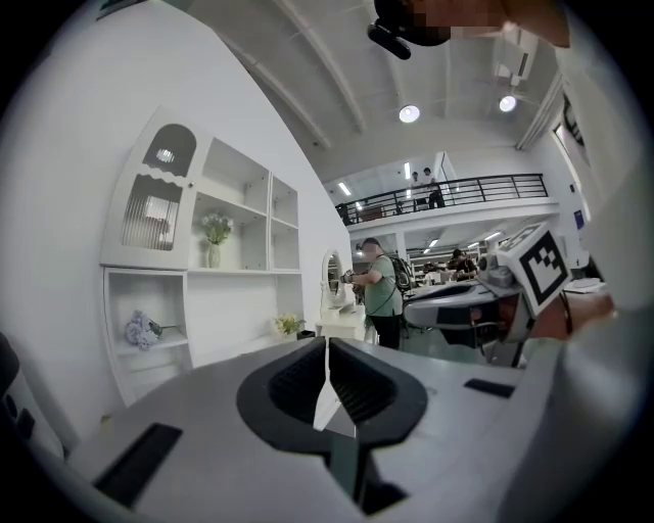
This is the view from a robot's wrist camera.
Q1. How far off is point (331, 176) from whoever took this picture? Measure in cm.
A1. Point (331, 176) sits about 500.5 cm away.

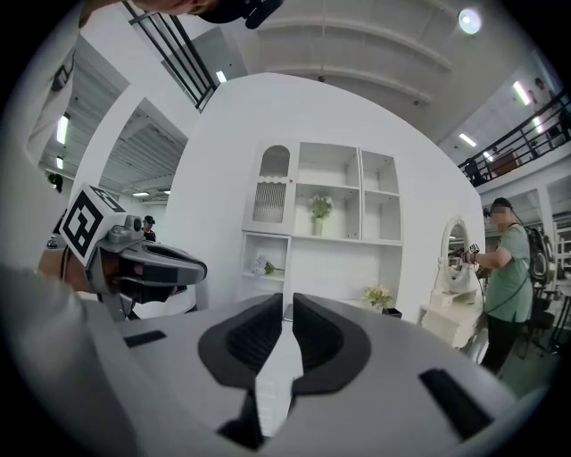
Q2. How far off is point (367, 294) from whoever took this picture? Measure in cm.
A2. Point (367, 294) sits about 68.1 cm away.

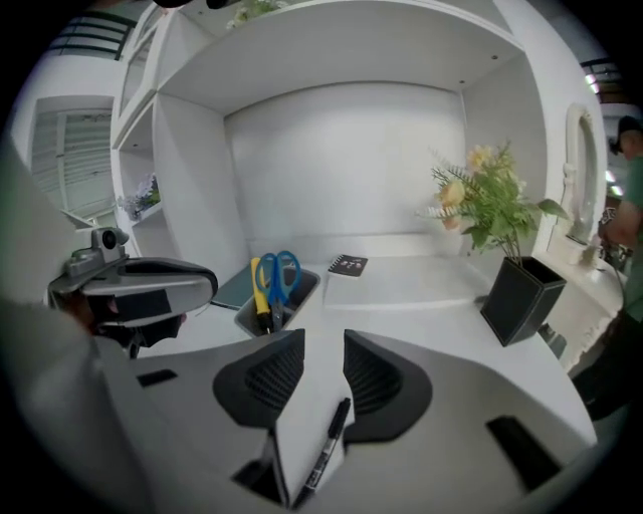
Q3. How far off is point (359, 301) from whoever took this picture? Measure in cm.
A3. Point (359, 301) sits about 27.3 cm away.

